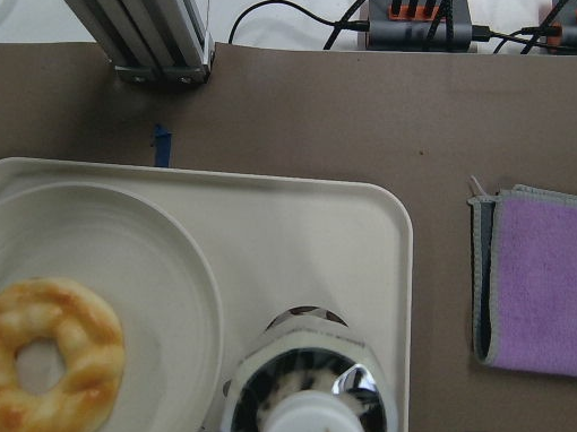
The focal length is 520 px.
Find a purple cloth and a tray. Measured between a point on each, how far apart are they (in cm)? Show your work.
Purple cloth: at (567, 287), depth ~ 34.1 cm
Tray: at (306, 231), depth ~ 36.1 cm
Gap in the image plane ~ 17.4 cm
Depth gap = 36.1 - 34.1 = 2.0 cm
Total distance = sqrt(gap in the image plane**2 + depth gap**2) = sqrt(17.4**2 + 2.0**2) = 17.5 cm
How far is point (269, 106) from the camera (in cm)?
38.3
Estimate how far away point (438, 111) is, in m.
0.383
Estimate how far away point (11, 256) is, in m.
0.348
